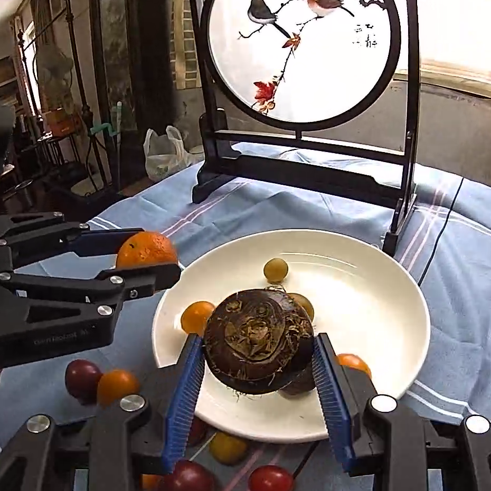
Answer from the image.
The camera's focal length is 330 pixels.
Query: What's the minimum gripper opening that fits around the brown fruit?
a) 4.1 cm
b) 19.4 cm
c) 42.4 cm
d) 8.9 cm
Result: a) 4.1 cm
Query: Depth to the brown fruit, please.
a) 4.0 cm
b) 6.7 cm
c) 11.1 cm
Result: c) 11.1 cm
